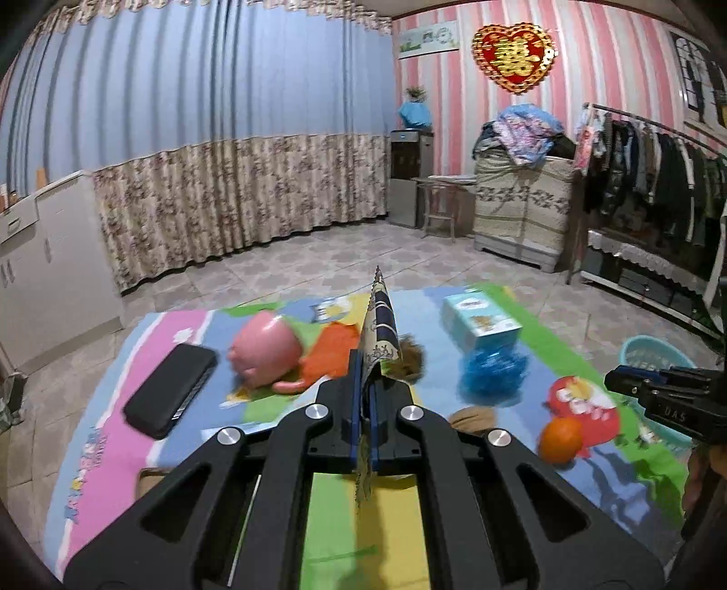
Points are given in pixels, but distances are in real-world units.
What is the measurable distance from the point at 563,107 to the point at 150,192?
3.322m

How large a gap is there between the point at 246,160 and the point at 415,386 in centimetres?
225.0

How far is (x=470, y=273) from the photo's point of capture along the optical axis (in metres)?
1.772

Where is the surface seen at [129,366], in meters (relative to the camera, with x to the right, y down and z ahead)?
(-0.336, 0.113, 0.287)

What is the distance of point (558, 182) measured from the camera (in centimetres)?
151.5

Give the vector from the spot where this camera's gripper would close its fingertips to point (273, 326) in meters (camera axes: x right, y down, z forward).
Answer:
(-0.099, 0.007, 0.168)

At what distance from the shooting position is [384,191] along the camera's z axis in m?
3.001

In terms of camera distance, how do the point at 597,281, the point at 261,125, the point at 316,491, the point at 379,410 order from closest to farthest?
the point at 379,410
the point at 316,491
the point at 597,281
the point at 261,125

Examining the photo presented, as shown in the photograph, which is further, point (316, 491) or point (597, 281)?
point (597, 281)

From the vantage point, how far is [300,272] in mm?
1849

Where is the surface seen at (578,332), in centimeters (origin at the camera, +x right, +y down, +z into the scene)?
(111.3, 22.8, 112.6)

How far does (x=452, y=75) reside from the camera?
2115 mm

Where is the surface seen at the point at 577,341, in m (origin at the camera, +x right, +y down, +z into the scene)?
(1.050, 0.260, 1.063)

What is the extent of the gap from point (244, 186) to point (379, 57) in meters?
2.093

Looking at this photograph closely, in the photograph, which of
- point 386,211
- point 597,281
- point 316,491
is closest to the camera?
point 316,491

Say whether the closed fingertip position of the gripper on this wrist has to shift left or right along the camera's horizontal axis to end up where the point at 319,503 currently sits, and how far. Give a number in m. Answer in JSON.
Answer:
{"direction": "left", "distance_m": 0.036}

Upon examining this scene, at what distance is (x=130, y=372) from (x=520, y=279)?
1.997 metres

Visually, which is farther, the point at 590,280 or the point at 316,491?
the point at 590,280

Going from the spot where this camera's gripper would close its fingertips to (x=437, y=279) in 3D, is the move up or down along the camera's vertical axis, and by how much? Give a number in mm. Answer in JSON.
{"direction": "up", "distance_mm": 92}

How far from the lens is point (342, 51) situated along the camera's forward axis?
6.667 feet

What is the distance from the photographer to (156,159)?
1443 millimetres

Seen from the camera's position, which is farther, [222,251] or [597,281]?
[222,251]

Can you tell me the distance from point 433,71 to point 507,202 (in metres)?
1.720

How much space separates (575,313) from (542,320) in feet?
0.978

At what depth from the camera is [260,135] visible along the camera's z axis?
195.9 centimetres

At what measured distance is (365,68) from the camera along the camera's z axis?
2279 millimetres

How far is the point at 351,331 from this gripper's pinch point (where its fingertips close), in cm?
26.1
